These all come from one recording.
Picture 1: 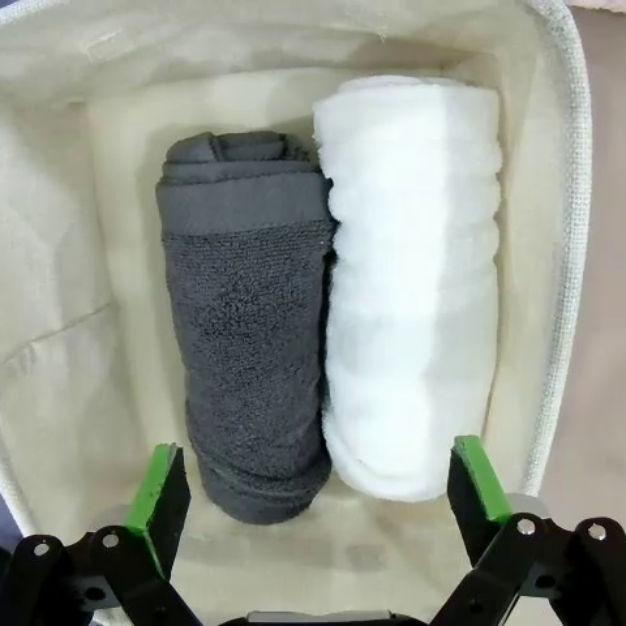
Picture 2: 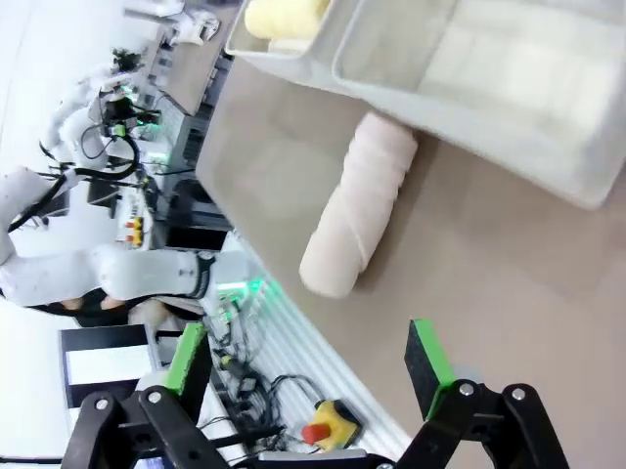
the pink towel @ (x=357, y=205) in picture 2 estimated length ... 20.9 centimetres
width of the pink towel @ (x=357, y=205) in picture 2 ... 7.1 centimetres
